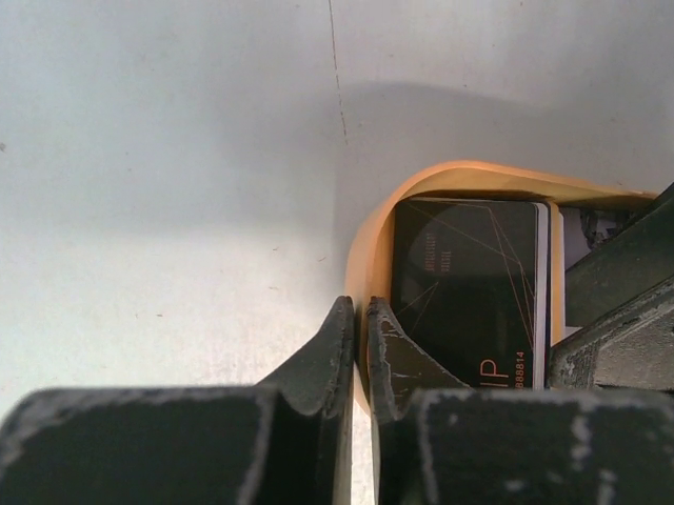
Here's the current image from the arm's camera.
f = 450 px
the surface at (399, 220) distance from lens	17.4 centimetres
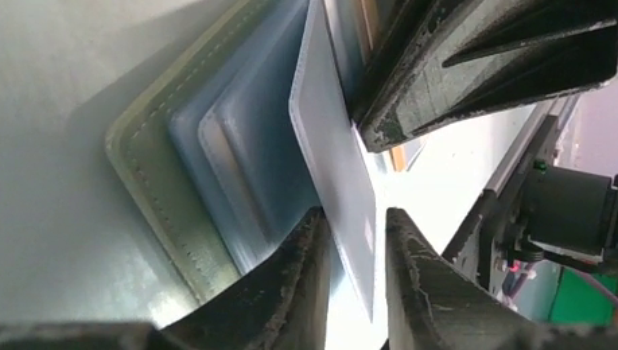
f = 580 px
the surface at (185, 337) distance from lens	7.6 centimetres
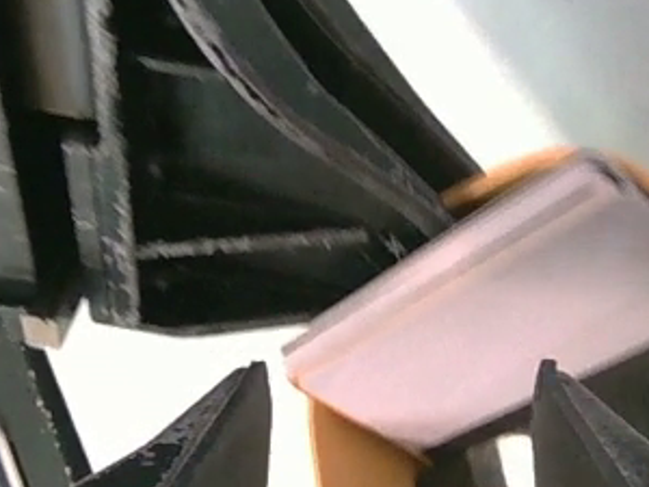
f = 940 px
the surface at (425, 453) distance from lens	20.9 centimetres
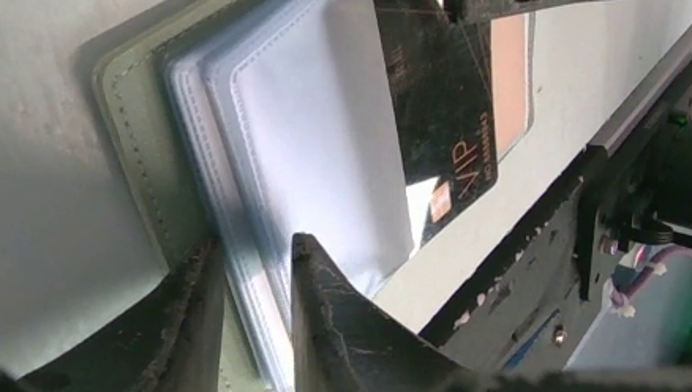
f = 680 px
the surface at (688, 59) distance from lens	46.0 centimetres
